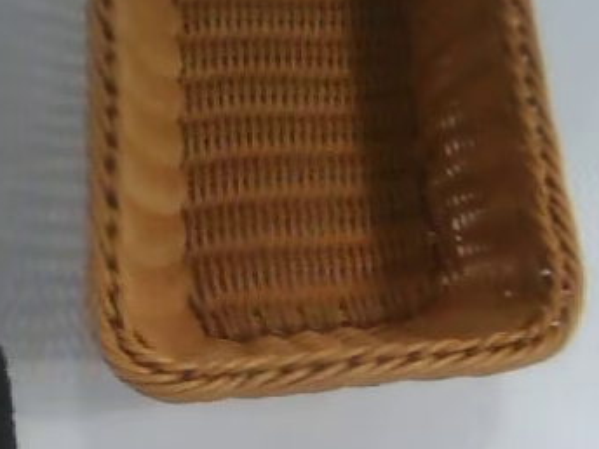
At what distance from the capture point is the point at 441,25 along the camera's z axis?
43.0 centimetres

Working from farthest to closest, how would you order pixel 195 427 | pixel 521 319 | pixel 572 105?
pixel 572 105 > pixel 195 427 > pixel 521 319

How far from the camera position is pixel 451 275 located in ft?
1.372

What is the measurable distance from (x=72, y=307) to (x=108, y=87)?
11.4cm

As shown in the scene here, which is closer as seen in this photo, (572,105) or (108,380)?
(108,380)

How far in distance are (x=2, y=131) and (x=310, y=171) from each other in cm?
14.8

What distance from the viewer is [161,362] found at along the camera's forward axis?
1.038 feet

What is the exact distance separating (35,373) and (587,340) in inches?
10.44

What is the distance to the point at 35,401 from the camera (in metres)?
0.402

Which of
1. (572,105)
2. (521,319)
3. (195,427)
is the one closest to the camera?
(521,319)

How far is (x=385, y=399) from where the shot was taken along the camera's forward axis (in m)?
0.424

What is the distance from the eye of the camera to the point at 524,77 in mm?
372

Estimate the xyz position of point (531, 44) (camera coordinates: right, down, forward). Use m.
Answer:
(0.098, -0.076, 0.376)

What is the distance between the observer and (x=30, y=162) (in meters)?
0.433

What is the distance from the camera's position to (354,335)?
0.398m

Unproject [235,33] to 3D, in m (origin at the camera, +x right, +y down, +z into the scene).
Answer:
(-0.032, -0.096, 0.451)

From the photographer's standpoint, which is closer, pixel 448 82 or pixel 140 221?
pixel 140 221

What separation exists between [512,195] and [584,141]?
126 mm

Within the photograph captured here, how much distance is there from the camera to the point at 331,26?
0.458 meters

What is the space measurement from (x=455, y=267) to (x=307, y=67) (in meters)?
0.125

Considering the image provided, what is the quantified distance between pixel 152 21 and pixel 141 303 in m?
0.138

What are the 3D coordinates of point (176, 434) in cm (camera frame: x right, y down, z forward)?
(-5.5, 9.4, 40.6)

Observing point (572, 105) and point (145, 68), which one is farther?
point (572, 105)
